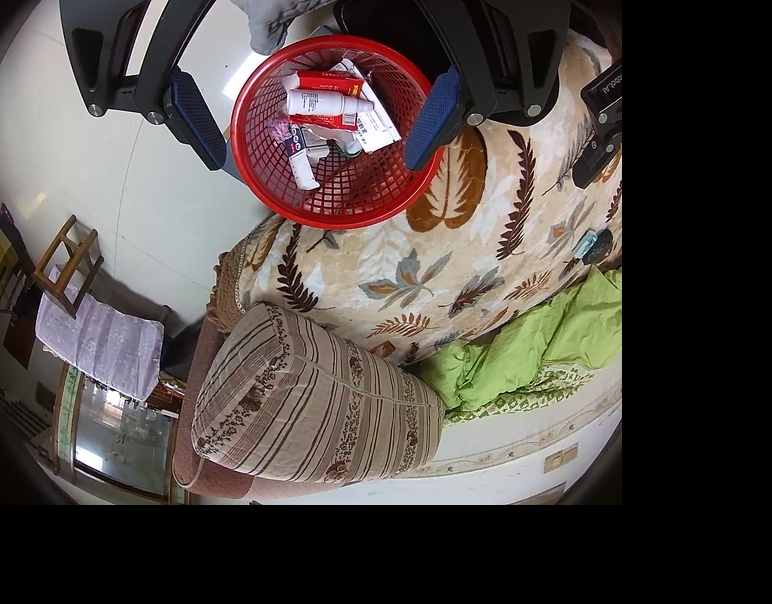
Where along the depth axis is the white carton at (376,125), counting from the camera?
26.7 centimeters
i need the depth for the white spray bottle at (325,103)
22.9 centimeters
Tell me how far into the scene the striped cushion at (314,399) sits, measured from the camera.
34.6 centimeters
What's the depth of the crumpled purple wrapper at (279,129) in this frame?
25.9 centimeters
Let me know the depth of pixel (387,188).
27.7 centimeters
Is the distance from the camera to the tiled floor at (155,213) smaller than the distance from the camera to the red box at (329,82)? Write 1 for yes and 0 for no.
0
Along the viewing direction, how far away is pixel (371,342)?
58.4 centimeters
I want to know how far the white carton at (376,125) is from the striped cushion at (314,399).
43.6 centimeters
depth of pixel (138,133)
59.8 centimeters
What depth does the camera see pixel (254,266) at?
47.9 centimeters
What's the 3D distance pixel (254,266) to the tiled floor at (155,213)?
69.1 centimeters
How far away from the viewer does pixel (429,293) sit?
39.7 centimeters
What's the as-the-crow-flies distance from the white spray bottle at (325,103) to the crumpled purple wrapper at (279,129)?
6.4 centimeters
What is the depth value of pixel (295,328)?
40.4 centimeters
